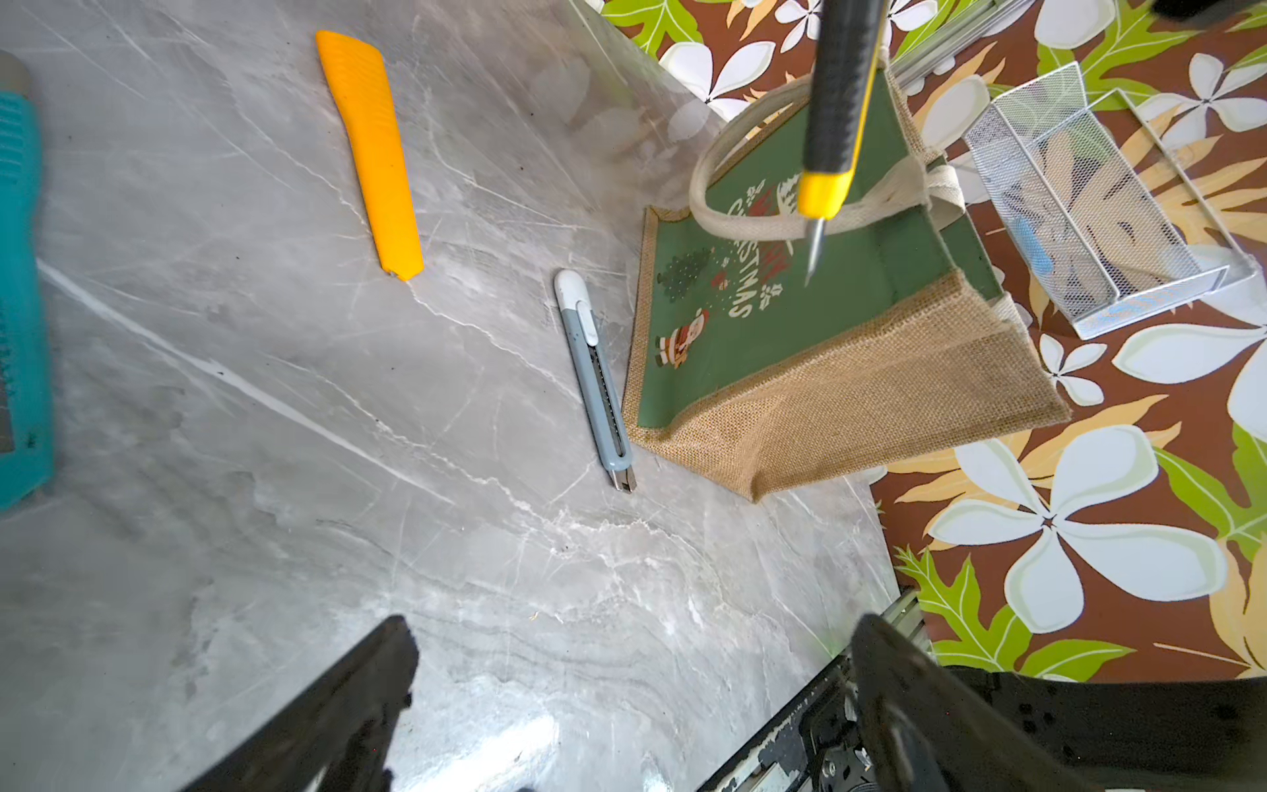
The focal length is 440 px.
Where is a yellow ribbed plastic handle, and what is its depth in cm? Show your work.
Location: (354, 67)
Opposite edges: (353, 158), (401, 144)
Apparent size = √((401 - 353)² + (158 - 144)²) = 50 px
True size ≈ 2.8 cm
Distance from the camera = focal length × true size / apparent size = 440 × 2.8 / 50 = 24.6 cm
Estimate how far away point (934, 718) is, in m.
0.071
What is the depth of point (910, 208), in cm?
22.2
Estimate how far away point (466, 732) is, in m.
0.217
